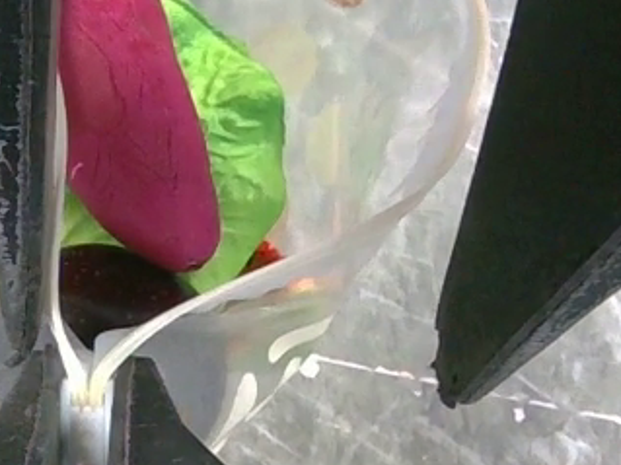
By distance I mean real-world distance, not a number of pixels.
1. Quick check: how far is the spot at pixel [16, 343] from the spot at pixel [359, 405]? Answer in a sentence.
The actual distance between the spot at pixel [16, 343] and the spot at pixel [359, 405] is close to 37.3 cm.
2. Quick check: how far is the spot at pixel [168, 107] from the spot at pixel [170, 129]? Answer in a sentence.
The actual distance between the spot at pixel [168, 107] and the spot at pixel [170, 129] is close to 0.5 cm.
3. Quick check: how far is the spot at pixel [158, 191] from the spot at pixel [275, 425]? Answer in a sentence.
The actual distance between the spot at pixel [158, 191] and the spot at pixel [275, 425] is close to 30.8 cm.
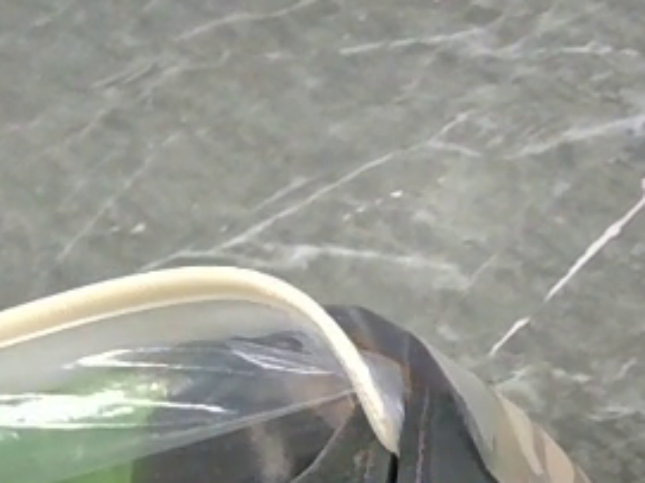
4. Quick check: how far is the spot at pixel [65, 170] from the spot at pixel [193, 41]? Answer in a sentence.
The actual distance between the spot at pixel [65, 170] and the spot at pixel [193, 41] is close to 10.8 cm.
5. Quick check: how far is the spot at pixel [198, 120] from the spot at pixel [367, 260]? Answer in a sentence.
The actual distance between the spot at pixel [198, 120] and the spot at pixel [367, 260] is close to 13.9 cm.
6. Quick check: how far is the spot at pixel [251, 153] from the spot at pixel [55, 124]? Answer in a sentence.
The actual distance between the spot at pixel [251, 153] and the spot at pixel [55, 124] is close to 12.4 cm.
